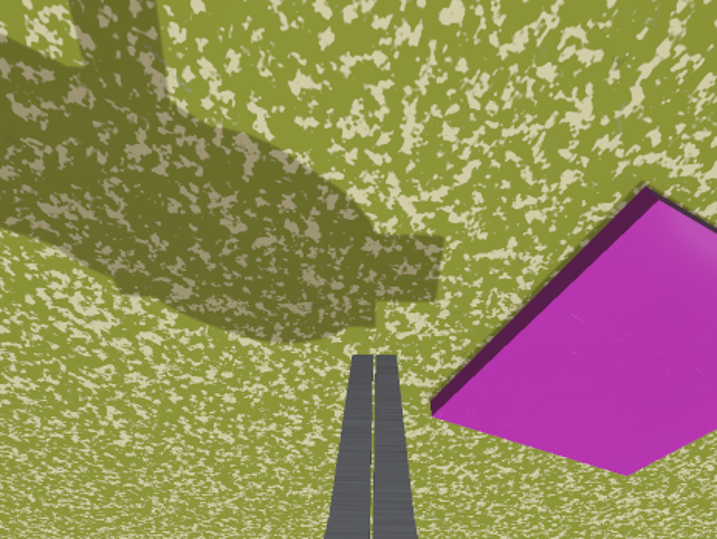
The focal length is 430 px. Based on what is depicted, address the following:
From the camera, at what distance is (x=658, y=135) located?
95 mm

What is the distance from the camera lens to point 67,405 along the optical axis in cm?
17.0

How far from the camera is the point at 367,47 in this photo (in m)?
0.089

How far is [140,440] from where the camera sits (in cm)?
18.5

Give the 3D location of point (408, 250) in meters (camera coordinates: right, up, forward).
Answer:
(0.014, 0.005, 0.118)

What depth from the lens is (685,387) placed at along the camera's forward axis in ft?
0.454

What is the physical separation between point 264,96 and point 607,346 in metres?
0.117

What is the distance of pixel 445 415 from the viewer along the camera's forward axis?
154 millimetres

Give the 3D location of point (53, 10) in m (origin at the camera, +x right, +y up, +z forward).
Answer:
(-0.057, 0.048, 0.088)

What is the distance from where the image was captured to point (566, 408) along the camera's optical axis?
148 millimetres

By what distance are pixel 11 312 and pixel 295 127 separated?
0.110 meters

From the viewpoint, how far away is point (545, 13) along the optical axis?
83mm
